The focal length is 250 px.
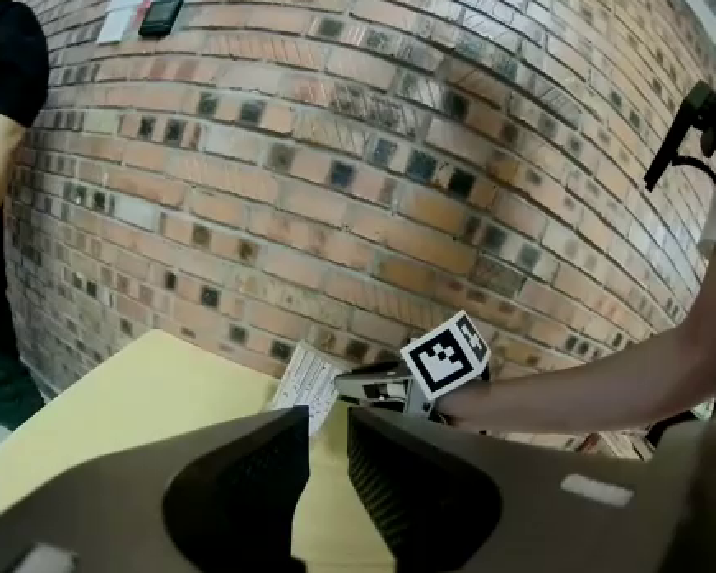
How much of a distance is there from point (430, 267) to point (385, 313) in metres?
0.119

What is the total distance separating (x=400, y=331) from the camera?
486 mm

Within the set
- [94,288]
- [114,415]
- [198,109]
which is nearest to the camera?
[114,415]

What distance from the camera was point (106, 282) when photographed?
435 mm

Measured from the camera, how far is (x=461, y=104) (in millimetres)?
360

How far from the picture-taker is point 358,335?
1.597 feet

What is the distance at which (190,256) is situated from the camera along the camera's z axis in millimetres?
427

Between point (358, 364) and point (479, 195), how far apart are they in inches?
15.75

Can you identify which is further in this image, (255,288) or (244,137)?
(255,288)

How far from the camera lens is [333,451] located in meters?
0.400

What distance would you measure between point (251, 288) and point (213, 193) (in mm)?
196

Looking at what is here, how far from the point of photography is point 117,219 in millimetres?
392

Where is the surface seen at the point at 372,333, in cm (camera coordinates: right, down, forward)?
(3.0, 9.2, 48.6)

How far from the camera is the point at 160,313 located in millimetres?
465

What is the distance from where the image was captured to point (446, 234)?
0.430 meters

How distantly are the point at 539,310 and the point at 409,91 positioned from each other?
1.614 feet

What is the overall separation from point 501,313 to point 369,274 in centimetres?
28.5

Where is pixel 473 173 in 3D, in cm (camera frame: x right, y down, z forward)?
(20.2, -19.3, 39.8)

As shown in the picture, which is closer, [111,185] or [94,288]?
[111,185]

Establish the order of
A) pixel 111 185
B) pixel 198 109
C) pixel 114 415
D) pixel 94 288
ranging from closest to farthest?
1. pixel 114 415
2. pixel 198 109
3. pixel 111 185
4. pixel 94 288

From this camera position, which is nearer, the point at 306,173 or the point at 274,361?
the point at 306,173

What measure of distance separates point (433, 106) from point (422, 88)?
0.119 feet

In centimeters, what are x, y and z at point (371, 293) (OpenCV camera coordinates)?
(2.5, 1.4, 46.1)
